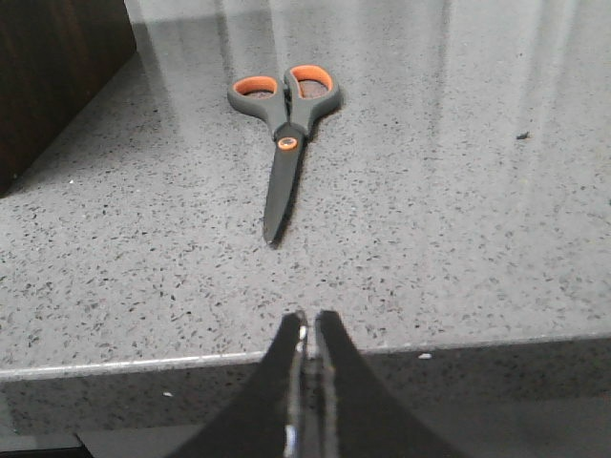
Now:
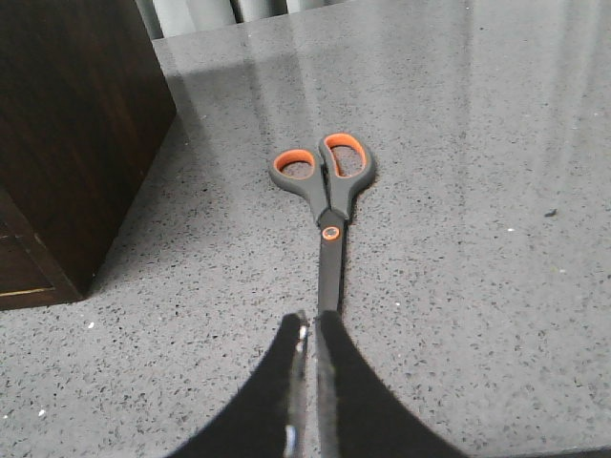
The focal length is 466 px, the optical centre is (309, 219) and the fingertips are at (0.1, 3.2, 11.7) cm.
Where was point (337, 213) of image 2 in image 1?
[296, 127]
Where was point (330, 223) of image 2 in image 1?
[288, 135]
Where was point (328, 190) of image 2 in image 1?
[289, 108]
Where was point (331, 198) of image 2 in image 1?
[291, 115]
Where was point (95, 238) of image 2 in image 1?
[27, 145]
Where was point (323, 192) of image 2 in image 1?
[283, 110]
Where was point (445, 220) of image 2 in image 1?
[411, 140]
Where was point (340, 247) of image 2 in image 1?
[296, 158]
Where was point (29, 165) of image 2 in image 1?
out of view
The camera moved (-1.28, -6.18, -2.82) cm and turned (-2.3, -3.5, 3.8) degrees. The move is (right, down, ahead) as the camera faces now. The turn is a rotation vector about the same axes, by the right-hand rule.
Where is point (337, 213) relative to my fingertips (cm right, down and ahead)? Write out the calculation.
Match in image 1: (296, 127)
Lens distortion: small
Corrected for the turn = (296, 127) rotated by (2.3, 3.5, -3.8) degrees = (318, 108)
Shift in y = 108 - 213 = -105 px
Pixels from centre = 108 - 219 = -111 px
Depth = (focal length × move down - pixels from centre × move ahead) / shift = (466 × (-6.18) - (-111) × (-2.82)) / (-105) = (-2879.88 - 313.02) / (-105) = -3192.9 / (-105) = 30.4 cm
Right of the camera = (x - centre x) × depth / focal length = (337 - 309) × 30.4 / 466 = 1.8 cm
Down from the camera = (y - centre y) × depth / focal length = (213 - 219) × 30.4 / 466 = -0.4 cm
Offset = (right, down, depth) - fingertips = (1.8, -0.4, 30.4) - (0.1, 3.2, 11.7) = (1.7, -3.6, 18.7) cm
Between the fingers? no
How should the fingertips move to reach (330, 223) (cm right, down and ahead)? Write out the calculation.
Match in image 1: (288, 135)
Lens distortion: small
Corrected for the turn = (288, 135) rotated by (2.3, 3.5, -3.8) degrees = (310, 116)
Shift in y = 116 - 223 = -107 px
Pixels from centre = 116 - 219 = -103 px
Depth = (focal length × move down - pixels from centre × move ahead) / shift = (466 × (-6.18) - (-103) × (-2.82)) / (-107) = (-2879.88 - 290.46) / (-107) = -3170.34 / (-107) = 29.6 cm
Right of the camera = (x - centre x) × depth / focal length = (330 - 309) × 29.6 / 466 = 1.3 cm
Down from the camera = (y - centre y) × depth / focal length = (223 - 219) × 29.6 / 466 = 0.3 cm
Offset = (right, down, depth) - fingertips = (1.3, 0.3, 29.6) - (0.1, 3.2, 11.7) = (1.2, -2.9, 17.9) cm
Between the fingers? no
